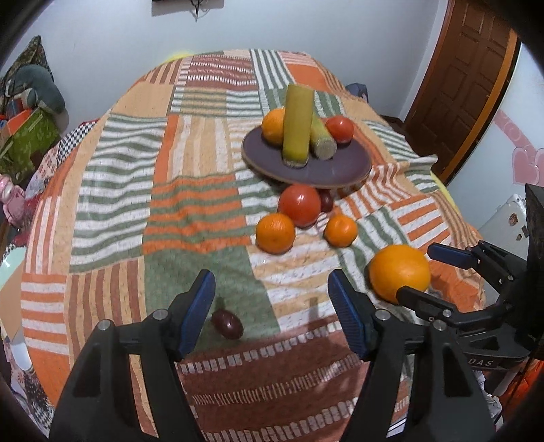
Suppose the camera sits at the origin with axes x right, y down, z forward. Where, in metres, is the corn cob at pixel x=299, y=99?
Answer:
[0.033, -0.150, 0.229]
